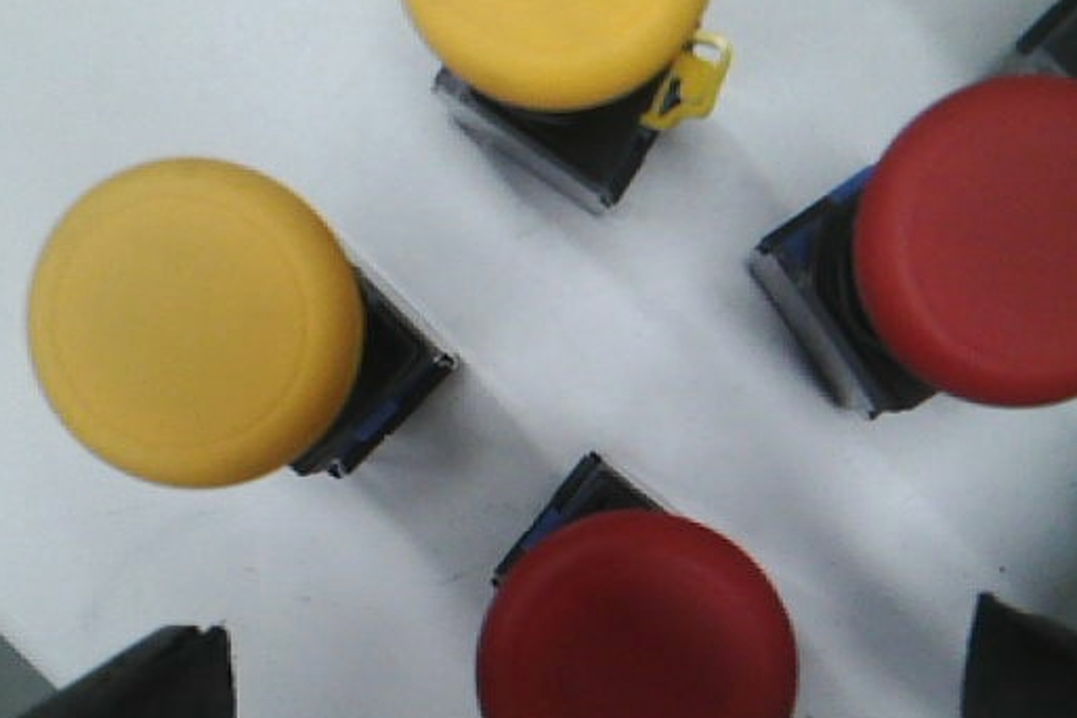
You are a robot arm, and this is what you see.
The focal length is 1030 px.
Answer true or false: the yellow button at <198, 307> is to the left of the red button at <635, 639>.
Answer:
True
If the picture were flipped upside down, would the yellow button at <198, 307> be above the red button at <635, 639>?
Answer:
No
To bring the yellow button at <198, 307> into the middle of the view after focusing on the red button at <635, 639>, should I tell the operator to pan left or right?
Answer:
Left
